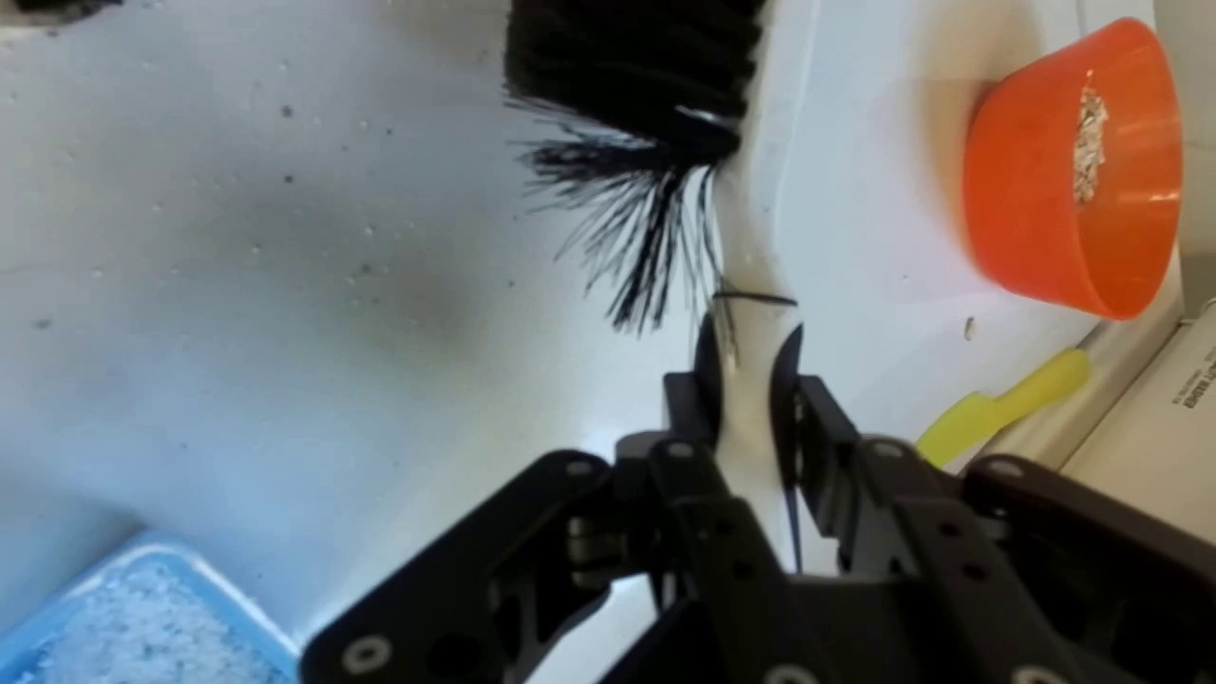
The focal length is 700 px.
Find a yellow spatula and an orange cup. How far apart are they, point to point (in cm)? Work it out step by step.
Yellow spatula: at (1006, 403), depth ≈ 34.1 cm
Orange cup: at (1027, 181), depth ≈ 26.4 cm
Gap across the image ≈ 9.7 cm
Depth gap = 34.1 − 26.4 = 7.7 cm
Straight-line distance = √(gap across the image² + depth gap²) = √(9.7² + 7.7²) = 12.4 cm
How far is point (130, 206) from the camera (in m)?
0.139
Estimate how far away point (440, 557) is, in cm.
9.7
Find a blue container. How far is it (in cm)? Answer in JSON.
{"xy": [142, 621], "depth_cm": 14.4}
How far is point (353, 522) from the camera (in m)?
0.168
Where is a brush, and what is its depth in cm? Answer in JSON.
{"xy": [631, 68], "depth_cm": 15.3}
